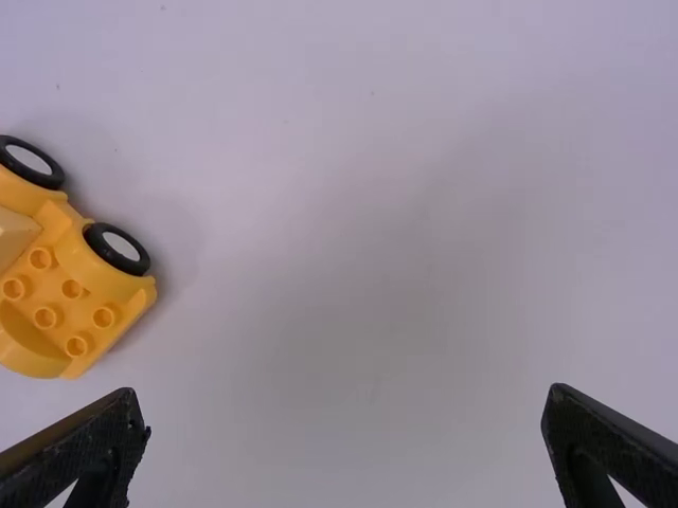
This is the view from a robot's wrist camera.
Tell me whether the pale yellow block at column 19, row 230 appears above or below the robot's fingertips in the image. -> In the image, the pale yellow block at column 19, row 230 is above the robot's fingertips.
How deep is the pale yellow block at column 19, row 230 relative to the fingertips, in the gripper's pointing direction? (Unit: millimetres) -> Approximately 63mm.
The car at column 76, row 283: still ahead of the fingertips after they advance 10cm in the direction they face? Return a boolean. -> false
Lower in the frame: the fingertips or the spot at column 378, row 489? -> The spot at column 378, row 489 is lower in the frame.
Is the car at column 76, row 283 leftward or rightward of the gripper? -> It's left for the car at column 76, row 283.
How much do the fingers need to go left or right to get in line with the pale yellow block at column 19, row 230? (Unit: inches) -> Close to 4.5in to the left.
